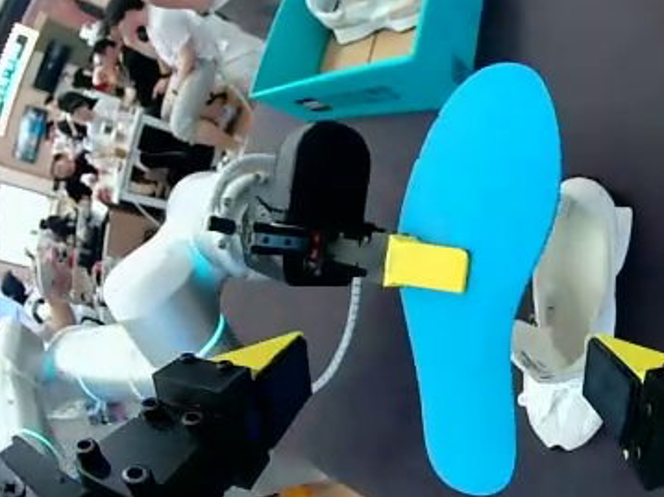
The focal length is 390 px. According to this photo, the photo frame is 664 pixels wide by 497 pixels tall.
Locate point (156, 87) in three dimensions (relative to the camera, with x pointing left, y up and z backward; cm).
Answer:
(141.2, 111.4, -257.4)

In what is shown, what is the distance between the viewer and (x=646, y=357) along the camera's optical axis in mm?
71

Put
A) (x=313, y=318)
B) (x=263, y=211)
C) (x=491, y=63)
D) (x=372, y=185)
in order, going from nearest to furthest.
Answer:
(x=263, y=211) < (x=491, y=63) < (x=372, y=185) < (x=313, y=318)

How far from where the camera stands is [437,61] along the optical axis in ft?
1.39

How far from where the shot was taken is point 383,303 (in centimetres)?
56.7

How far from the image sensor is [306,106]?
64.5 centimetres

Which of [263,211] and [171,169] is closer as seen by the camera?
[263,211]

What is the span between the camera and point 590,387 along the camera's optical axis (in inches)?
3.76

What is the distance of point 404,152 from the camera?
565 millimetres

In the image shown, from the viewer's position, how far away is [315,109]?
25.81 inches

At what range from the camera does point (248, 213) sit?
0.29m

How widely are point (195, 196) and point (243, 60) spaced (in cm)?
285.4

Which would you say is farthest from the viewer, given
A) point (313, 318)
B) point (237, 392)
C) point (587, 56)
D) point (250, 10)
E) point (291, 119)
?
point (250, 10)

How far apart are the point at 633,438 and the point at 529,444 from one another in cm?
41.0

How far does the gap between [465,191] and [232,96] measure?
9.819 feet

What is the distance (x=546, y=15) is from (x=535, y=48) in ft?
0.20

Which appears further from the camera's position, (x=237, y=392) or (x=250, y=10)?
(x=250, y=10)

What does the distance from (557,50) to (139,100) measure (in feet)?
10.29

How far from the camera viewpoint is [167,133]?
242.6 centimetres

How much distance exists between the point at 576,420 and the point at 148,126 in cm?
268.8

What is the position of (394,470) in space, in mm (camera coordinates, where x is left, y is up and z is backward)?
(-72, -345, -531)

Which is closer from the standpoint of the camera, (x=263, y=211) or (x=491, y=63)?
(x=263, y=211)

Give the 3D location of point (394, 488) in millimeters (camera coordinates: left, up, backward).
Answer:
(-69, -382, -530)
